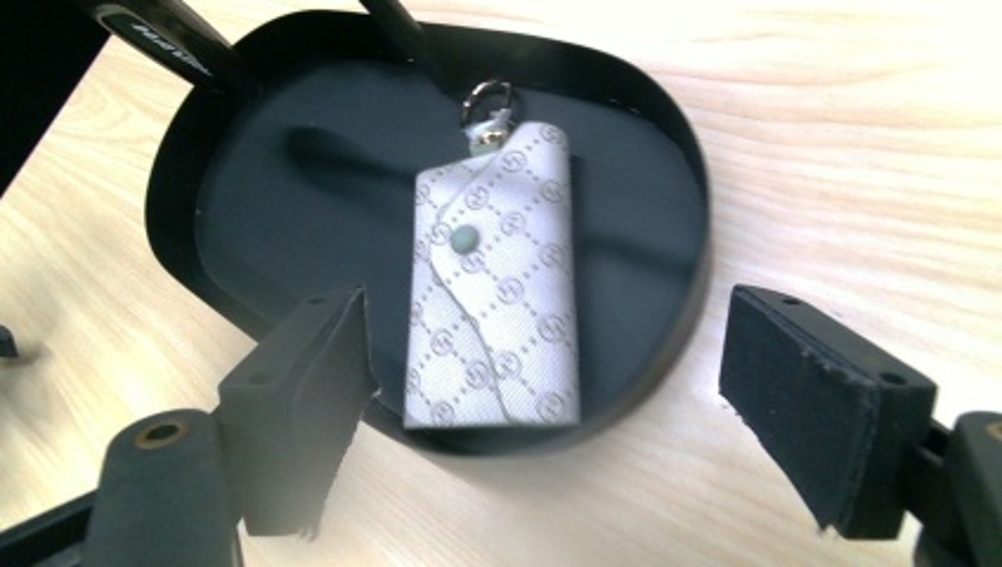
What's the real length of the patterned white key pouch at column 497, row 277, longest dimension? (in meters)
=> 0.096
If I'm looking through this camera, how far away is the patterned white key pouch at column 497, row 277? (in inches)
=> 6.6
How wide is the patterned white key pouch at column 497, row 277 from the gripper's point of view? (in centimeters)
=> 5.7
